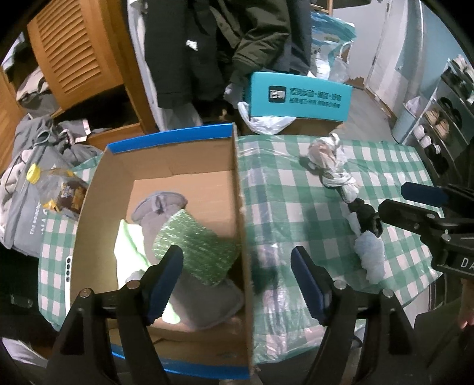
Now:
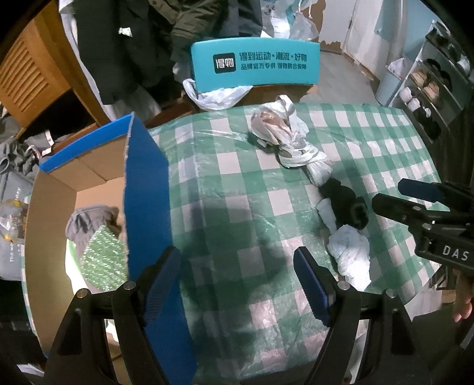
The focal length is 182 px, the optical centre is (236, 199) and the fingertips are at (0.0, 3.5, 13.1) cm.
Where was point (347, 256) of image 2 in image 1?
[369, 253]
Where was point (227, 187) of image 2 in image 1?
[286, 195]
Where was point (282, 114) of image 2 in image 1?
[332, 146]
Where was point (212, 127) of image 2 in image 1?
[273, 148]
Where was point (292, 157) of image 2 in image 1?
[333, 179]
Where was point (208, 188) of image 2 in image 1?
[273, 193]
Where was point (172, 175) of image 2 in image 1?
[241, 180]
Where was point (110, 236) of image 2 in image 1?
[190, 219]
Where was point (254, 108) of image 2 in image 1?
[305, 138]
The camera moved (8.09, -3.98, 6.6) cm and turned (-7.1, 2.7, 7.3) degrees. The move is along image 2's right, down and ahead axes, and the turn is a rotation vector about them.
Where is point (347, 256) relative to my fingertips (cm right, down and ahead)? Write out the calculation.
Same point in image 1: (369, 253)
Lens distortion: large, but it has little effect on this depth
Corrected for the turn = (369, 253) rotated by (7.1, -2.7, -7.3) degrees = (358, 212)
Parallax in y = 212 − 256 = -44 px
Pixels from centre = 212 − 199 = 13 px
Depth = (focal length × move down − pixels from centre × move ahead) / parallax = (182 × (-3.98) − 13 × 6.6) / (-44) = (-724.36 − 85.8) / (-44) = -810.16 / (-44) = 18.4 cm
Right of the camera ≈ 13.6 cm
Down from the camera ≈ 6.9 cm
Offset = (right, down, depth) − fingertips = (13.6, 6.9, 18.4) − (0.0, 3.5, 13.1) = (13.6, 3.4, 5.3) cm
Between the fingers? no
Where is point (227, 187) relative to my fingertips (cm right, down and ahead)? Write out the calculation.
Same point in image 1: (286, 195)
Lens distortion: small
Corrected for the turn = (286, 195) rotated by (7.1, -2.7, -7.3) degrees = (275, 167)
Parallax in x = 275 − 227 = 48 px
Pixels from centre = 275 − 236 = 39 px
Depth = (focal length × move right − pixels from centre × move ahead) / parallax = (182 × 8.09 − 39 × 6.6) / 48 = (1472.38 − 257.4) / 48 = 1214.98 / 48 = 25.3 cm
Right of the camera = (x − centre x) × depth / focal length = (227 − 236) × 25.3 / 182 = -1.3 cm
Down from the camera = (y − centre y) × depth / focal length = (187 − 199) × 25.3 / 182 = -1.7 cm
Offset = (right, down, depth) − fingertips = (-1.3, -1.7, 25.3) − (0.0, 3.5, 13.1) = (-1.3, -5.2, 12.2) cm
Between the fingers? no
